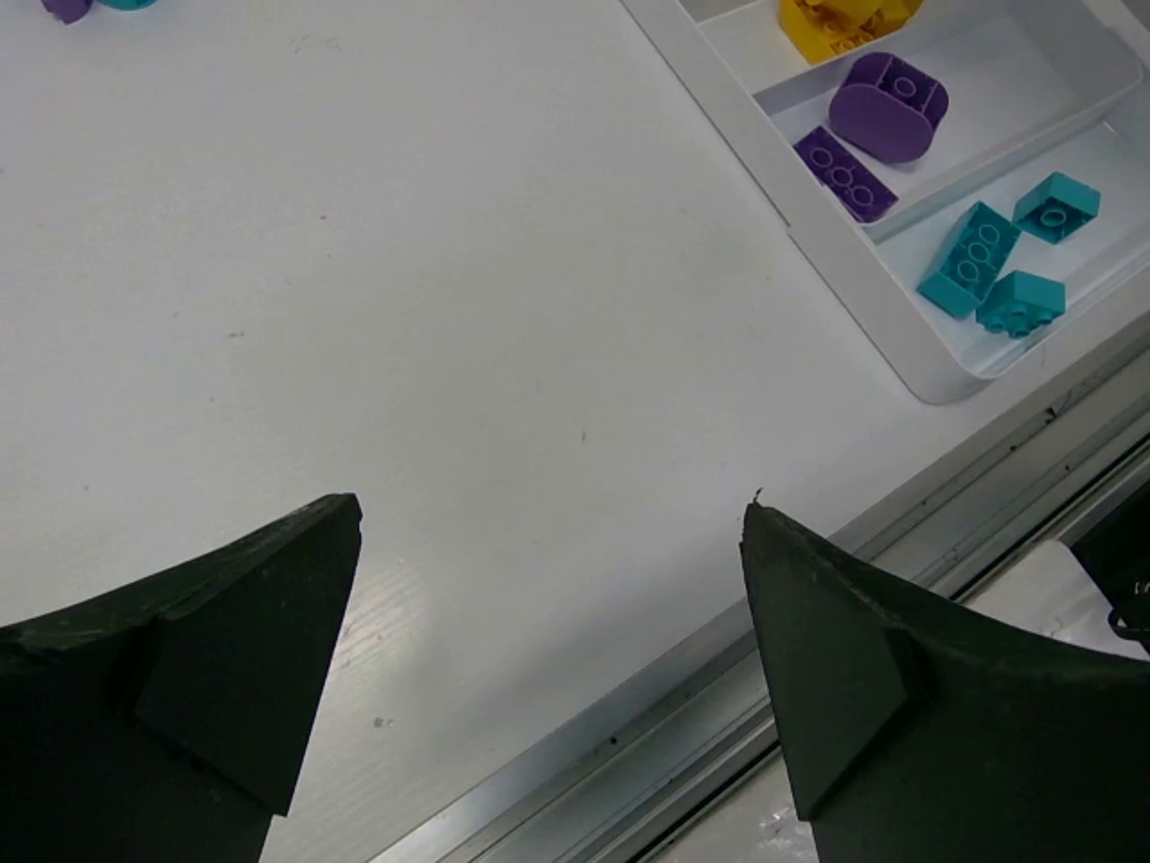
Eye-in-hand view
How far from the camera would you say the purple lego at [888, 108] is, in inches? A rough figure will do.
16 inches.
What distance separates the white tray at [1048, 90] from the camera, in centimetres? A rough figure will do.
48 centimetres.
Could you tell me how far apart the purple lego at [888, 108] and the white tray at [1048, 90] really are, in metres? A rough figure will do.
0.17 metres.
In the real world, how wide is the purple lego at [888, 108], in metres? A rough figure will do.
0.06 metres.
